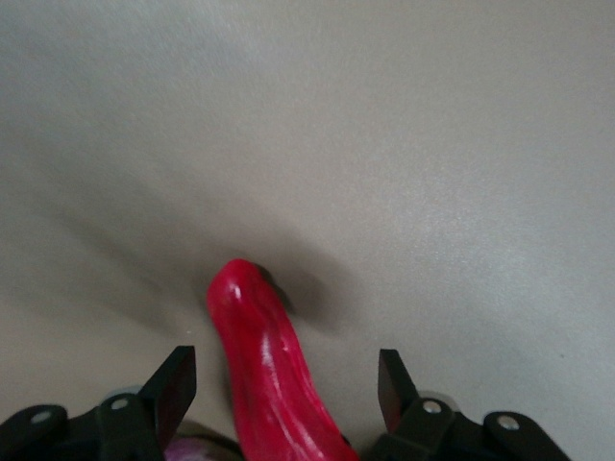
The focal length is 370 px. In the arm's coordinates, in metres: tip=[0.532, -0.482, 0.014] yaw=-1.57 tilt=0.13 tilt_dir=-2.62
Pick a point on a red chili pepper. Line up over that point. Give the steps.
Red chili pepper: pixel (284, 423)
Where the gripper would land: (287, 375)
Gap right in the image ≈ -0.002 m
Gap up in the image ≈ -0.015 m
Image right, in the arm's axes = (cos(yaw), sin(yaw)) = (cos(-1.57), sin(-1.57)) = (0.001, -1.000)
Image up, in the arm's axes = (-sin(yaw), cos(yaw)) = (1.000, 0.001)
Move = gap right × image right + gap up × image up = -0.002 × (0.001, -1.000) + (-0.015) × (1.000, 0.001) = (-0.015, 0.002) m
Goal = tip + move = (0.532, -0.482) + (-0.015, 0.002) = (0.517, -0.480) m
Distance to move = √((-0.015)² + 0.002²) = 0.015 m
Lined up already (within 0.02 m)? 0.015 < 0.02, so yes
